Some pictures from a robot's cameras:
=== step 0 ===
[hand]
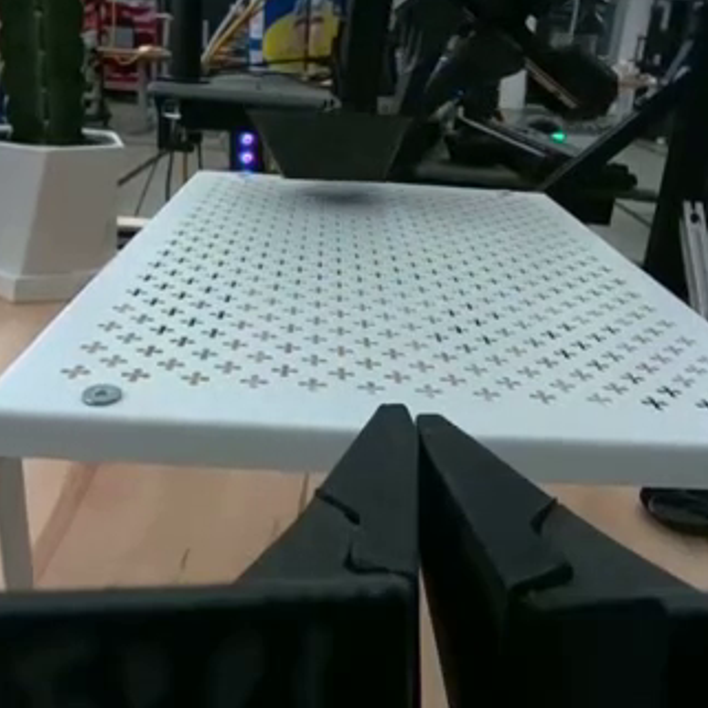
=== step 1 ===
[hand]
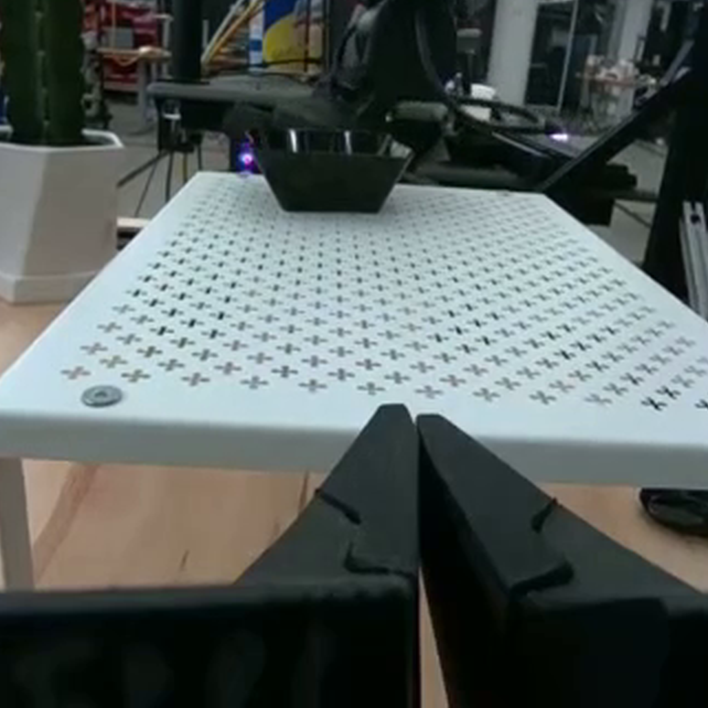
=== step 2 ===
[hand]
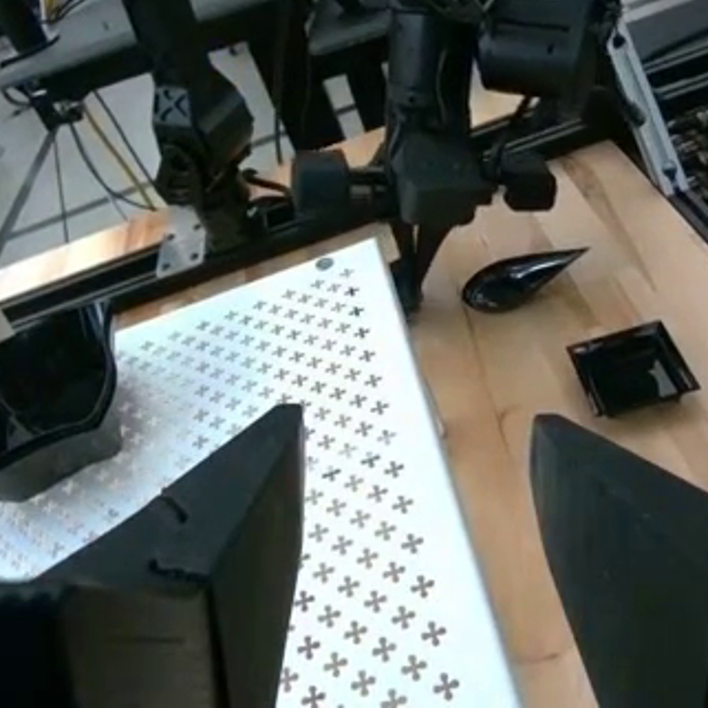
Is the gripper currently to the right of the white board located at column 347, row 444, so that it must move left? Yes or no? yes
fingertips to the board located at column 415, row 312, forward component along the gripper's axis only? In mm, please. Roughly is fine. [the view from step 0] 146
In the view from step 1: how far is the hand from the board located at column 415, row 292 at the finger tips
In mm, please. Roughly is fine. 175
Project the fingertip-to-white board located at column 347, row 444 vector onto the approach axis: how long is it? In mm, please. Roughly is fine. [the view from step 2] 148
